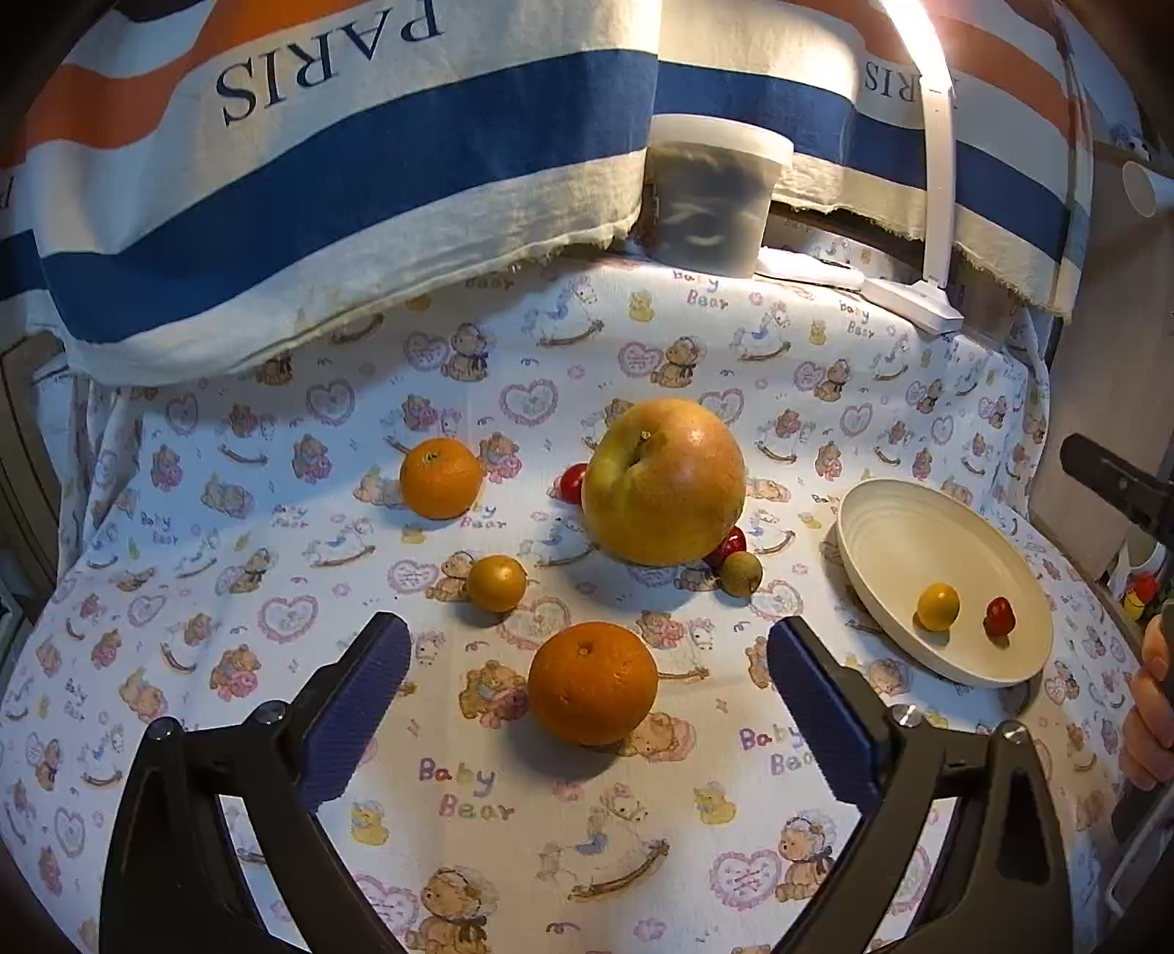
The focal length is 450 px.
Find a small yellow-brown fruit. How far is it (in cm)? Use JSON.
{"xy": [497, 582], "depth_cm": 20.4}
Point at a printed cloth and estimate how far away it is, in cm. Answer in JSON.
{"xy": [588, 331], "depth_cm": 25.7}
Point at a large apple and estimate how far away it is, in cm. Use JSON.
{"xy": [665, 481], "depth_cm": 19.7}
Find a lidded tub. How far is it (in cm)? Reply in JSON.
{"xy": [709, 199], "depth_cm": 23.5}
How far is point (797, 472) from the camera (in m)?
0.334
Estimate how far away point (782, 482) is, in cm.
32.8
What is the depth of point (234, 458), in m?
0.249
